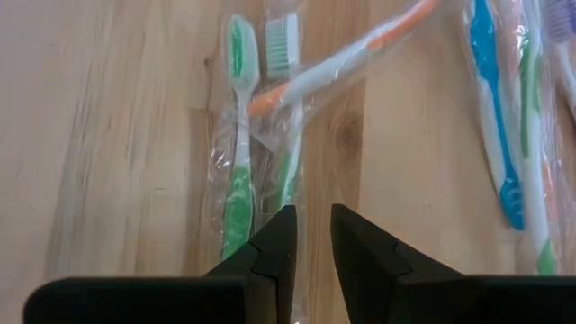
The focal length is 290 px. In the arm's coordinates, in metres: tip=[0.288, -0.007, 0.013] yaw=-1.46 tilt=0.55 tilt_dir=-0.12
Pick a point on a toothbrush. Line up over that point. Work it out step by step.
Toothbrush: pixel (392, 30)
Spot straight below the gripper: (304, 216)
Error right in the image: about 0.048 m
Error up in the image: about 0.097 m
Image right, in the arm's axes = (cos(yaw), sin(yaw)) = (cos(-1.46), sin(-1.46)) = (0.111, -0.994)
Image up, in the arm's axes = (-sin(yaw), cos(yaw)) = (0.994, 0.111)
Move = error right * image right + error up * image up = 0.048 * (0.111, -0.994) + 0.097 * (0.994, 0.111) = (0.102, -0.037) m
Target = tip + move = (0.288, -0.007) + (0.102, -0.037) = (0.390, -0.044) m
Length of the move = sqrt(0.102^2 + (-0.037)^2) = 0.109 m
Lined up to begin with (within 0.02 m)? 0.109 >= 0.02, so no
